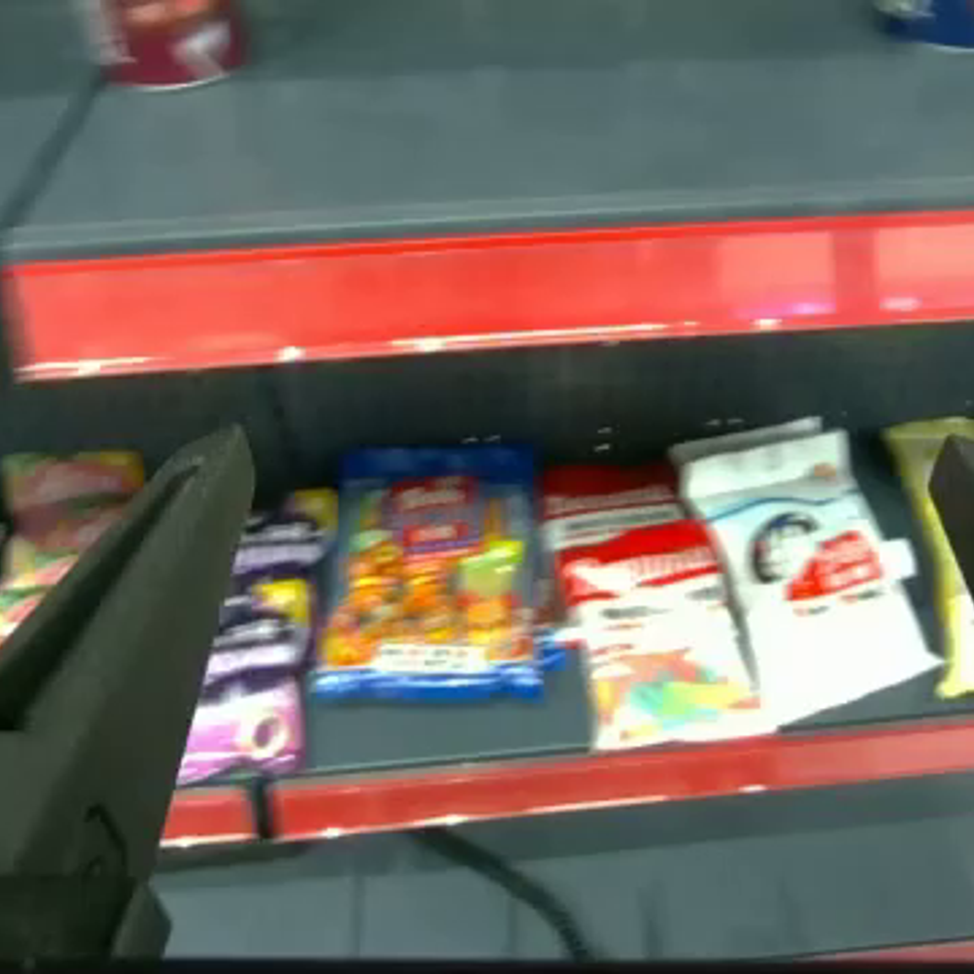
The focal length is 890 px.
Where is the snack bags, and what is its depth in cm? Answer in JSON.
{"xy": [439, 566], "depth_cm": 68.8}
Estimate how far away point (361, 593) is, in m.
0.67
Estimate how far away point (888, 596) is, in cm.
67.0
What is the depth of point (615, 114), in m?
0.38
